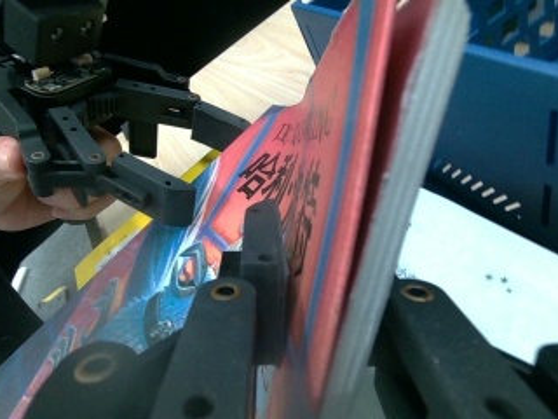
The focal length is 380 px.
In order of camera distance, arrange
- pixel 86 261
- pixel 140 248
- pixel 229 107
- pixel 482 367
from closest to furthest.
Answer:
1. pixel 482 367
2. pixel 140 248
3. pixel 86 261
4. pixel 229 107

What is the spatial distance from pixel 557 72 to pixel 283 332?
0.106 m

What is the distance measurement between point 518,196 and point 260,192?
107 mm

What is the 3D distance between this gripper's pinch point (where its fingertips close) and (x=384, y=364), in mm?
49

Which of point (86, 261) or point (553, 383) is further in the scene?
point (86, 261)

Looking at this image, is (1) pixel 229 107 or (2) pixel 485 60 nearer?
(2) pixel 485 60

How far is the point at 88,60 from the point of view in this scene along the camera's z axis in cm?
21.5

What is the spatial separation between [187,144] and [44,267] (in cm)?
165.4

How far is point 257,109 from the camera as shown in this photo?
1.185 ft

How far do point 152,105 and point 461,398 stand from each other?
8.37 inches

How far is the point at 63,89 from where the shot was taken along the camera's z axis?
190 millimetres

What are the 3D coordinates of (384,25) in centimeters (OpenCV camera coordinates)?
(1.7, -2.9, 6.0)

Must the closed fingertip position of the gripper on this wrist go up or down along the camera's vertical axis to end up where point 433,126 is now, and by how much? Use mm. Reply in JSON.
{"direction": "up", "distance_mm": 19}

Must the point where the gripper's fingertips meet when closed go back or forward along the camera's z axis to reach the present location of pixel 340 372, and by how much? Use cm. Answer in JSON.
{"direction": "back", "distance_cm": 5.0}

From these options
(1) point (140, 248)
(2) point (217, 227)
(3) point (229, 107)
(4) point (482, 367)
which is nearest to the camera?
(4) point (482, 367)

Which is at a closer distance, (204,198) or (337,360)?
(337,360)

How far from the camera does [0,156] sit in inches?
7.21

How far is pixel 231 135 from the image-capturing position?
0.705 feet

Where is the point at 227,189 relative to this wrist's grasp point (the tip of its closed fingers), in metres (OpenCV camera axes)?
(-0.029, -0.016, 0.066)

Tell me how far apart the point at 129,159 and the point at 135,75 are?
3.62 inches

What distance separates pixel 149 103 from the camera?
0.711ft

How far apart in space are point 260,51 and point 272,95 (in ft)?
0.342

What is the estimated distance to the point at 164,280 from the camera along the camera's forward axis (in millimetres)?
167

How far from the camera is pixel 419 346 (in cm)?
5.9

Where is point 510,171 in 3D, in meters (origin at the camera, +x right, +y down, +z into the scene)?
(0.093, -0.015, 0.156)

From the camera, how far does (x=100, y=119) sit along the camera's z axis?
0.216 m

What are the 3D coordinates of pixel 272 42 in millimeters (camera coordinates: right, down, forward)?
(-7, -193, 437)
